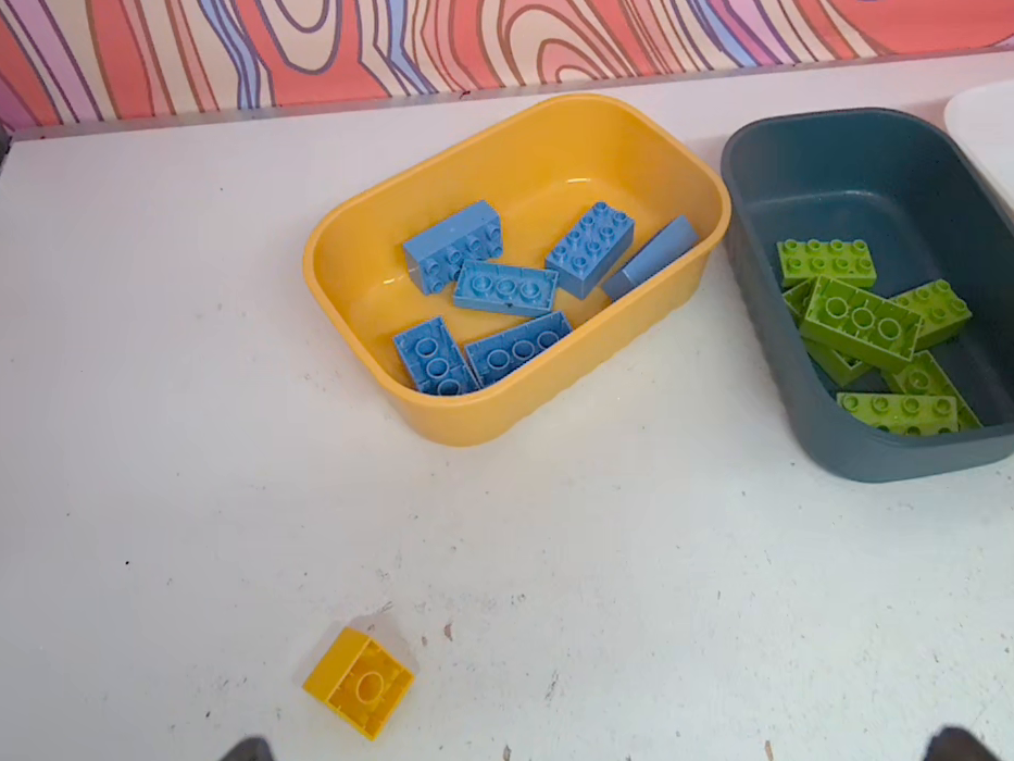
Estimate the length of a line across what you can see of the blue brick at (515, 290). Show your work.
True size ≈ 6.6 cm
Opposite edges: (456, 282), (554, 296)
Size in pixels = √((554 − 456)² + (296 − 282)²) = 99 px
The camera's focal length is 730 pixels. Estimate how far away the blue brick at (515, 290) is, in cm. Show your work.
Depth = focal length × true size ÷ size in pixels = 730 × 6.6 ÷ 99 = 48.7 cm
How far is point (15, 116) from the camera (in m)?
0.592
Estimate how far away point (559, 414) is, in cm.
44.2
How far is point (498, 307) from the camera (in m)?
0.469
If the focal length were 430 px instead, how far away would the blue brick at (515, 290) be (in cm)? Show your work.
Depth = focal length × true size ÷ size in pixels = 430 × 6.6 ÷ 99 = 28.7 cm
